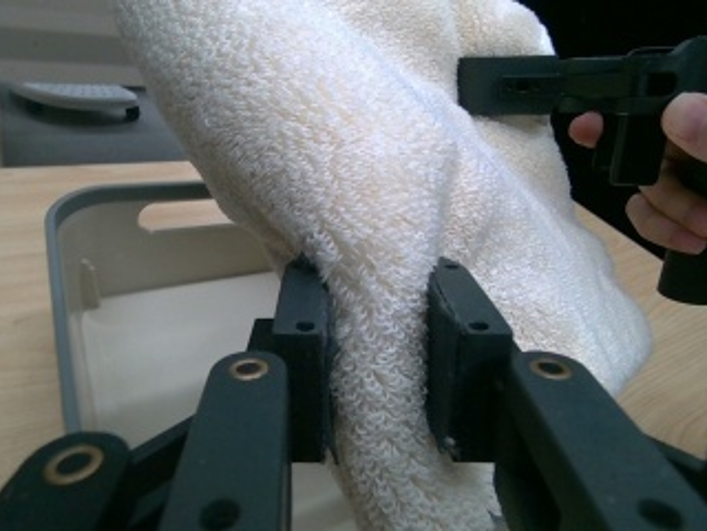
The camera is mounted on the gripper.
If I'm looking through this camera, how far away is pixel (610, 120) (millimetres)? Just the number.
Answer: 222
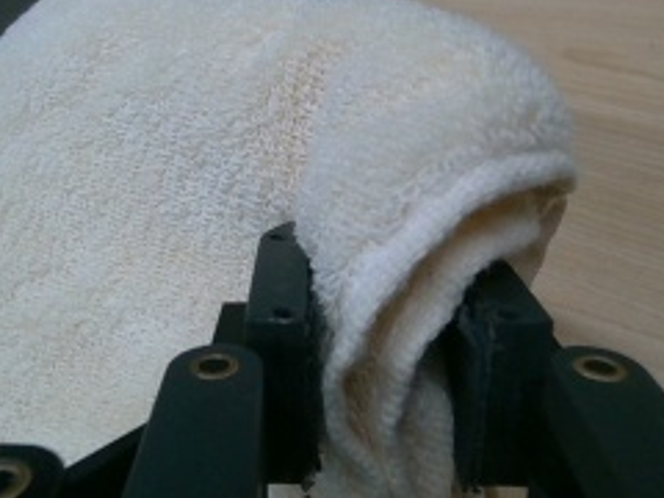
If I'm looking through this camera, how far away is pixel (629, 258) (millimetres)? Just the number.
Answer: 177
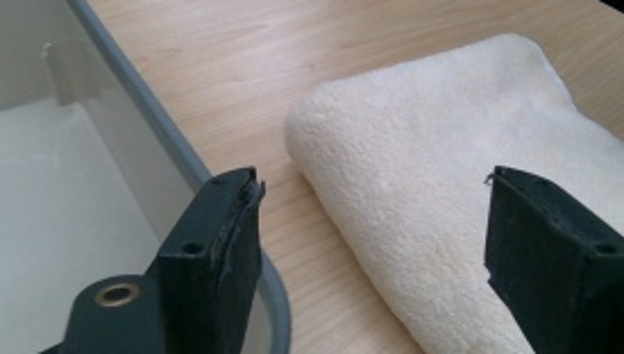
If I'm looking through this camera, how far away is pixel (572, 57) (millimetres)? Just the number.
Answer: 392
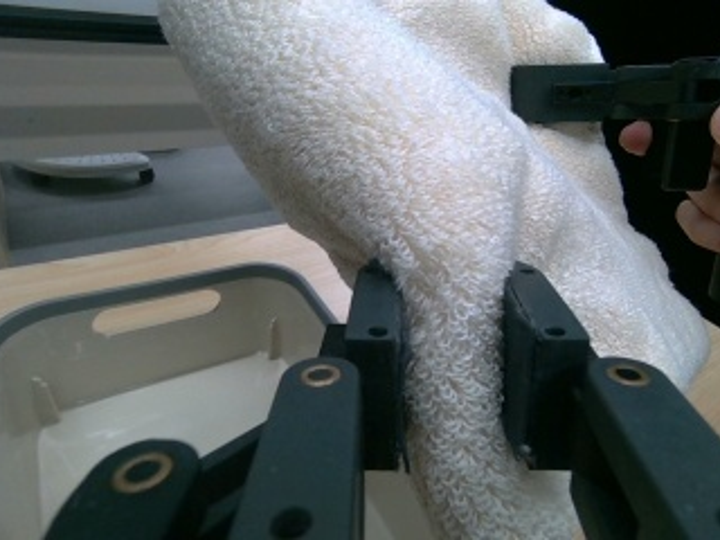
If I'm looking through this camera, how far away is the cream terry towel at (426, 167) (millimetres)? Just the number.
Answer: 96
